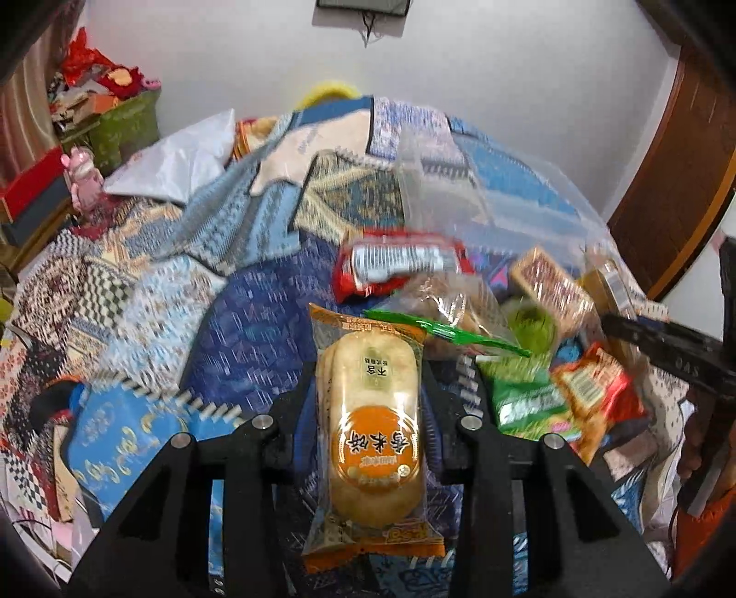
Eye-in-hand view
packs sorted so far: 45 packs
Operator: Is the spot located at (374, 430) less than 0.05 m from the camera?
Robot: No
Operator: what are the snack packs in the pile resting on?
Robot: they're on a patchwork-patterned cloth, mostly in blues.
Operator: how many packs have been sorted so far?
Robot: 45 packs have been sorted so far.
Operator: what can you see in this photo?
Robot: a black gripper, snack packs, a clear plastic bin, a patchwork cloth, a white bag, a pink figurine and a brown door
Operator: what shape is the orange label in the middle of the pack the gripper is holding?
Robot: it's roughly round.
